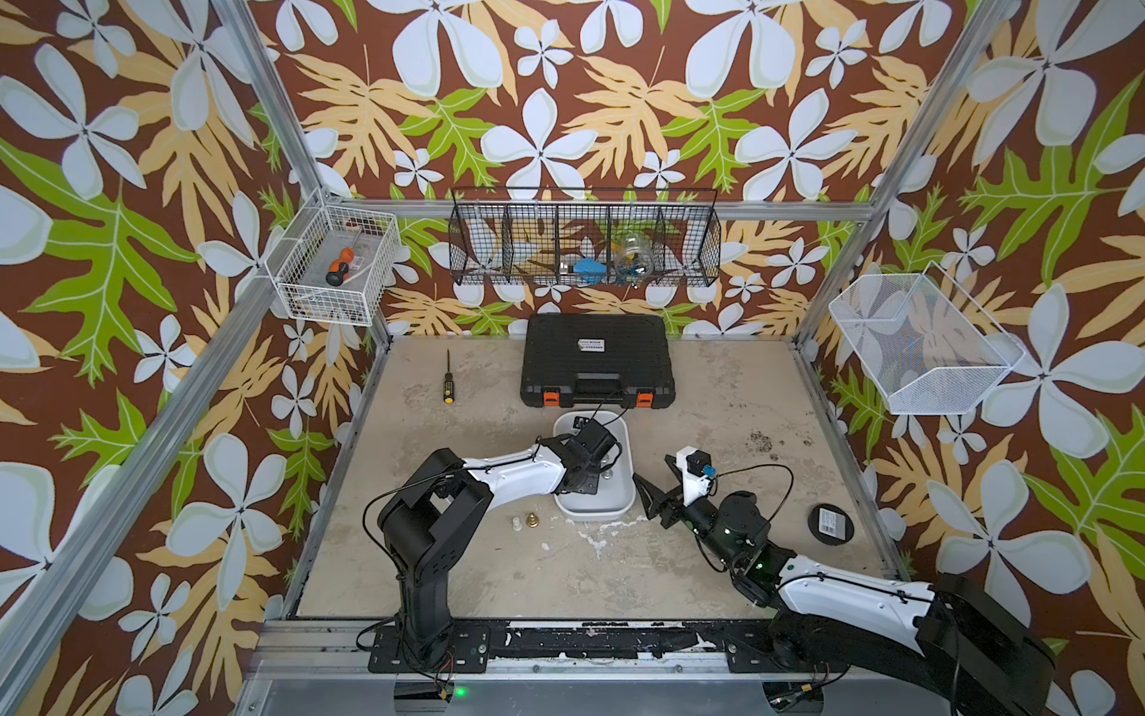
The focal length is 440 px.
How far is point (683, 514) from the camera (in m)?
0.719
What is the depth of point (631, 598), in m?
0.815
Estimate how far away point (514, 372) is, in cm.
116.0
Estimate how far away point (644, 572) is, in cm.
84.4
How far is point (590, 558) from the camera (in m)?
0.859
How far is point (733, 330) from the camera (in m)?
1.261
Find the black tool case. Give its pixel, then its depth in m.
(580, 359), 1.104 m
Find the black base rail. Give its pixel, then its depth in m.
(745, 646), 0.727 m
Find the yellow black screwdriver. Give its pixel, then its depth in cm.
(448, 381), 111.2 cm
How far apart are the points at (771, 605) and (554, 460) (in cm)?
37.8
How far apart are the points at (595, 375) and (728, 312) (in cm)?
43.7
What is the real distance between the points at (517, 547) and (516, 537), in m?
0.020
